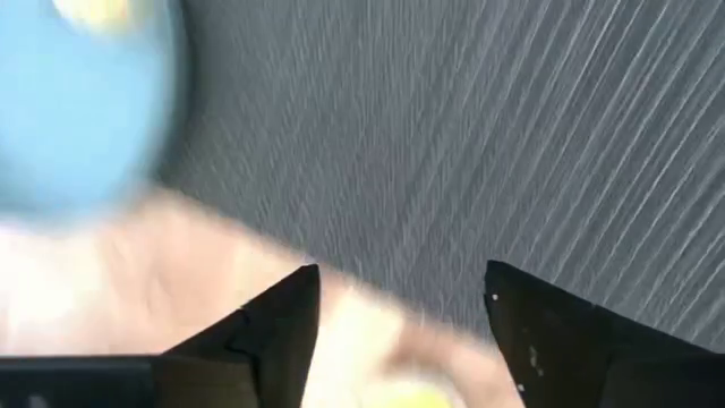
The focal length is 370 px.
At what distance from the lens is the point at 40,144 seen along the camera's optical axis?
0.693ft

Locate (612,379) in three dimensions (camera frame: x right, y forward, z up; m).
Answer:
(0.039, 0.057, -0.027)

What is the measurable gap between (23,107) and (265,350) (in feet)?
0.802

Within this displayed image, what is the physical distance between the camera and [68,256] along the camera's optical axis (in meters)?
0.230

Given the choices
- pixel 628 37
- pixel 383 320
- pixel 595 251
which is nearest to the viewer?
pixel 628 37

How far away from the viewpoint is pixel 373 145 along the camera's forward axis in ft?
0.575

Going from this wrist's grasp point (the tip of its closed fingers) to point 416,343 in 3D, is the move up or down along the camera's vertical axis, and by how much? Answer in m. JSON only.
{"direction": "down", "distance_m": 0.054}

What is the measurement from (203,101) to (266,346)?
16.0cm

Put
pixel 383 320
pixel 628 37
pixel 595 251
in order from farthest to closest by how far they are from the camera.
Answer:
pixel 383 320 > pixel 595 251 > pixel 628 37

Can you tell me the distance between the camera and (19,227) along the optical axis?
0.686ft

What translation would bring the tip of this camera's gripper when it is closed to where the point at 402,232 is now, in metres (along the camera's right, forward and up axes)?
(0.008, 0.073, 0.007)

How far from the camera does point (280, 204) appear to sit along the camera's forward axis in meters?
0.191

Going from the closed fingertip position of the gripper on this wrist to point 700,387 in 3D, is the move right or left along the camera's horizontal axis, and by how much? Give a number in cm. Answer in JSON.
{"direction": "right", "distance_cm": 3.0}

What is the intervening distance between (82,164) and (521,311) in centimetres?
23.9

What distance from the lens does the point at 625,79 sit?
0.149 metres

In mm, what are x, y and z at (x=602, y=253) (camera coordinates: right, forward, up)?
(108, 166, -21)

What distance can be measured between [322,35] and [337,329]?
151 millimetres

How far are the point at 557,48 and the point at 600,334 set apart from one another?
13.1cm

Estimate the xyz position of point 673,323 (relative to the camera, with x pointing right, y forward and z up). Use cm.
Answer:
(14.3, 16.8, -5.4)

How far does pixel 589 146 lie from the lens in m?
0.158

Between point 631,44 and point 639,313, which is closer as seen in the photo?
point 631,44

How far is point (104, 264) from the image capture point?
0.743 ft

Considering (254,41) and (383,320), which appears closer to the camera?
(254,41)

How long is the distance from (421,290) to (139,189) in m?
0.163

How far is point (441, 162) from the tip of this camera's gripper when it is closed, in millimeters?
77

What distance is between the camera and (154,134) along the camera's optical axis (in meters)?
0.193

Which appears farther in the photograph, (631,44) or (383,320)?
(383,320)
